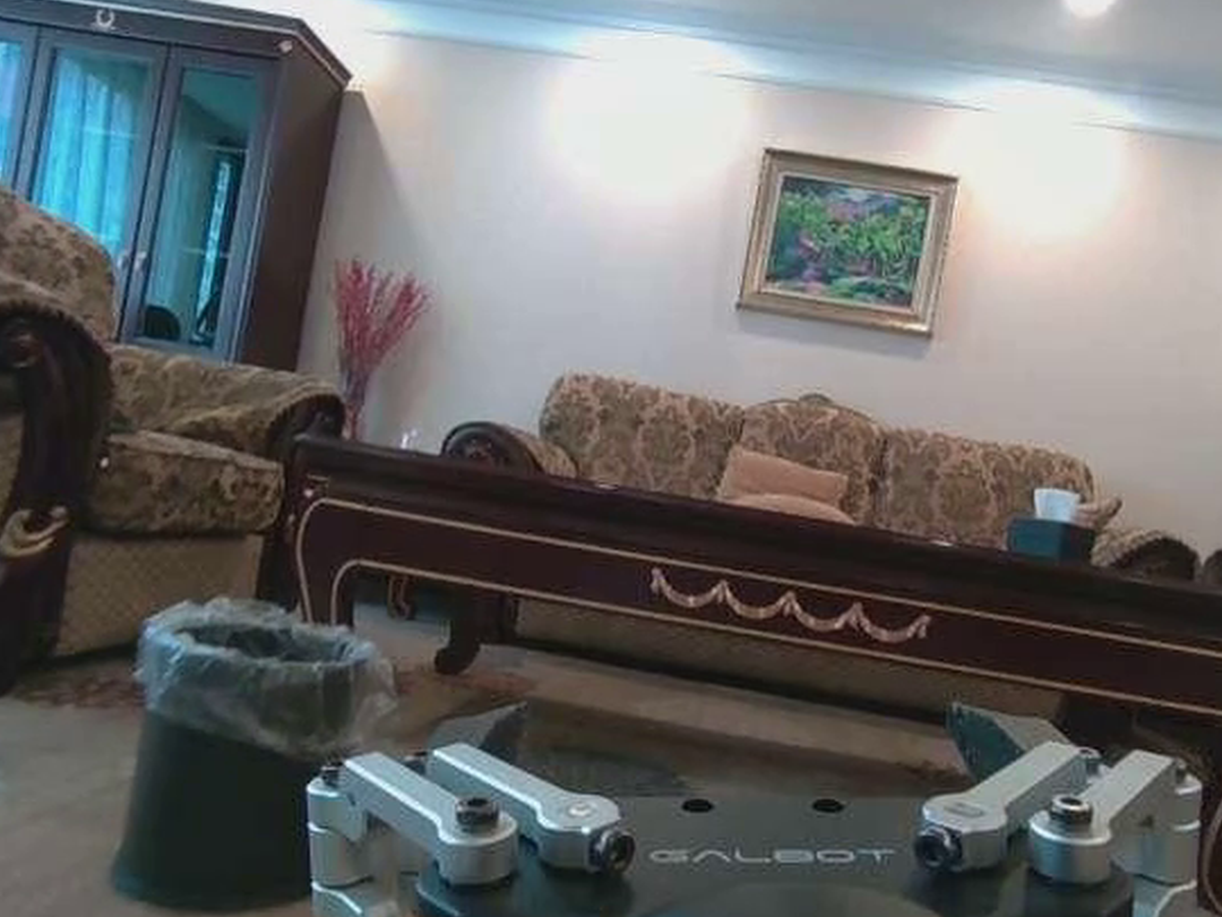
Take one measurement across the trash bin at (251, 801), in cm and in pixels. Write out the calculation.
Actual span ≈ 35.5 cm
Opposite edges: (239, 908), (274, 606)
Apparent span = √((274 - 239)² + (908 - 606)²) = 304 px
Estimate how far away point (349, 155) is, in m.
3.774
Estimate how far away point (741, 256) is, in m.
3.644
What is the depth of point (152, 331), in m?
3.455
